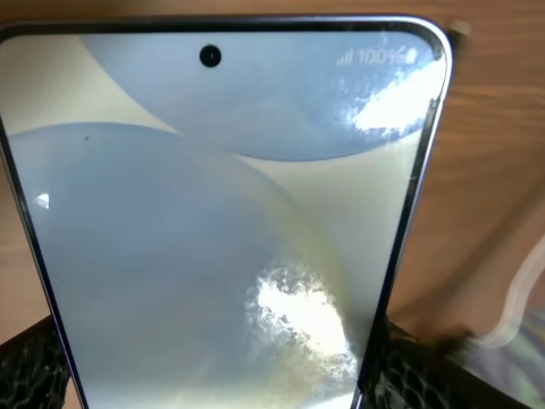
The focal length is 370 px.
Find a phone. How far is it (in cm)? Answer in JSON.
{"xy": [215, 140], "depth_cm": 6.9}
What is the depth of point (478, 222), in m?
0.371
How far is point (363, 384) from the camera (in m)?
0.094
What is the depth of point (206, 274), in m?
0.081
